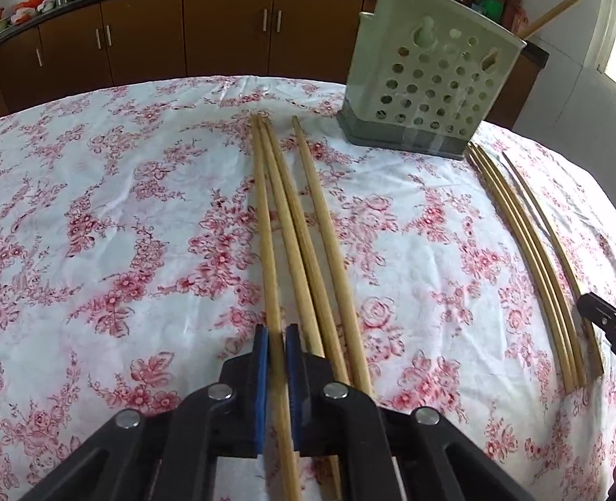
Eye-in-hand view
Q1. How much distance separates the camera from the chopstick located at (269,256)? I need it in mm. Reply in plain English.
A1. From the viewpoint of this photo, the chopstick located at (269,256) is 151 mm away.

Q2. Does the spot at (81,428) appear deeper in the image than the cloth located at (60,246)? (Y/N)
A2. N

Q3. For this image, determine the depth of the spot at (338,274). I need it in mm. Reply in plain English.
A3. From the viewpoint of this photo, the spot at (338,274) is 150 mm away.

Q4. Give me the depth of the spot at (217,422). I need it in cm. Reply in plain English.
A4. The z-distance from the camera to the spot at (217,422) is 6.5 cm.

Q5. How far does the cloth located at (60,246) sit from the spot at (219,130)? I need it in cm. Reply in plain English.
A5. The segment joining the spot at (219,130) and the cloth located at (60,246) has a length of 14.9 cm.

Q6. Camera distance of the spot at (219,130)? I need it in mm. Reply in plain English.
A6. The spot at (219,130) has a depth from the camera of 218 mm.

